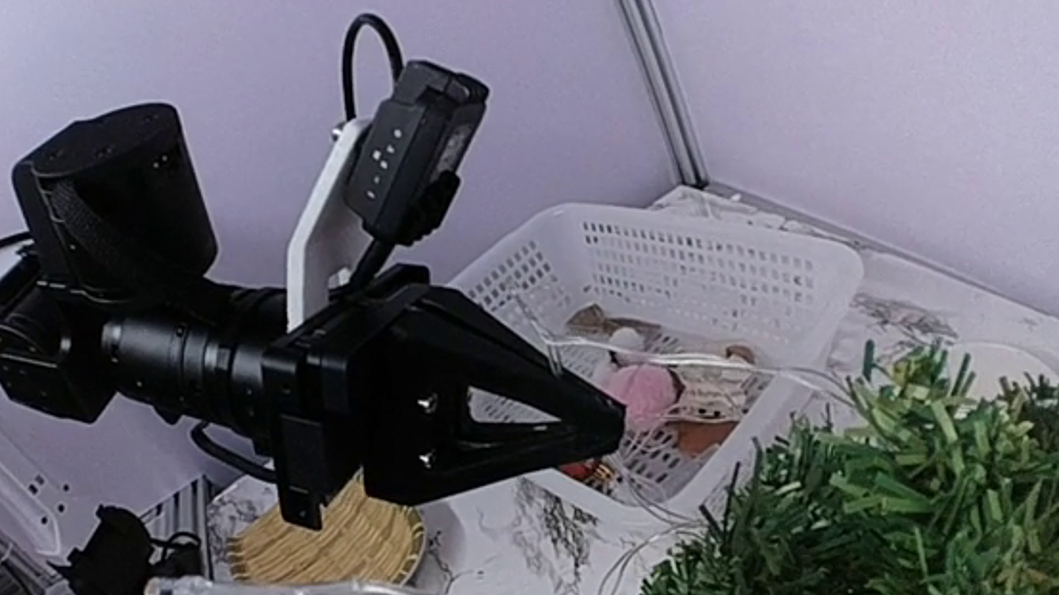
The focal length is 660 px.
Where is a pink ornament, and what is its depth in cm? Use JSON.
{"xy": [648, 391], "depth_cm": 48.8}
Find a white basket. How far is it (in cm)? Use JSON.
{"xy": [707, 280], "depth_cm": 54.2}
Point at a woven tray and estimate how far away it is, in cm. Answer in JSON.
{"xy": [370, 540], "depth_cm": 53.4}
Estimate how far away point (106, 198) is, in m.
0.189
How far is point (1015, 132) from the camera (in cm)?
36.9
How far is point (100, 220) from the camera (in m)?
0.192
